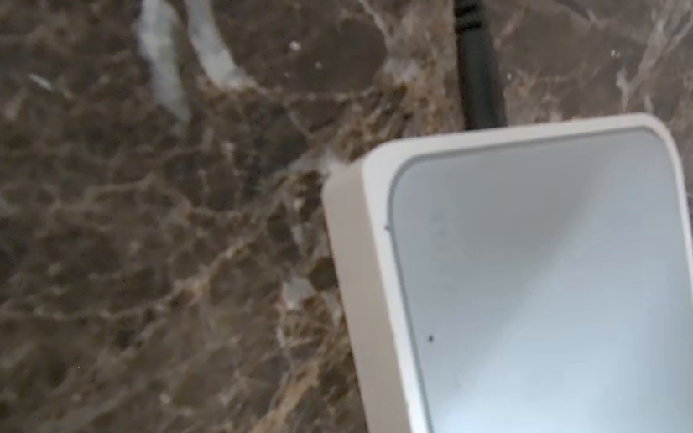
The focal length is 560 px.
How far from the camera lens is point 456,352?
0.280ft

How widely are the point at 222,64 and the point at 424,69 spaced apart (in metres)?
0.037

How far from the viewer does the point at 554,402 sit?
0.090 meters

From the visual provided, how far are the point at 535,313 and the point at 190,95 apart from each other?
0.065 metres

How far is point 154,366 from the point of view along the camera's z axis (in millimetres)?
94

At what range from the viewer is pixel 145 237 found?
9.6cm

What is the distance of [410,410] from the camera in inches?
3.24

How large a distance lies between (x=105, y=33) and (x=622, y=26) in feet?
0.365

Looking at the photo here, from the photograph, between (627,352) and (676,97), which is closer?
(627,352)

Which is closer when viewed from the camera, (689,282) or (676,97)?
(689,282)

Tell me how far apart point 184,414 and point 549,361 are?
0.060 metres

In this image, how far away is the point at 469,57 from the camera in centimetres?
11.4

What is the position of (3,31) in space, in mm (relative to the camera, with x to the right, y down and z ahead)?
(-45, -23, 94)

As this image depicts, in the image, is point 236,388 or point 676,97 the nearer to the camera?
point 236,388

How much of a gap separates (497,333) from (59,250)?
66 mm

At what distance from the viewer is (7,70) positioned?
0.308ft

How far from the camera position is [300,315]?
102 mm

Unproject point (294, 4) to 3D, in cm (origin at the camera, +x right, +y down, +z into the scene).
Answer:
(-0.8, -3.4, 10.8)

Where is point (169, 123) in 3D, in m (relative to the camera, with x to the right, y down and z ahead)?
(-0.026, -0.013, 0.100)

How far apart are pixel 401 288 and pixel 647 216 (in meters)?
0.054

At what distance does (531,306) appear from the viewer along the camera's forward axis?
90 millimetres
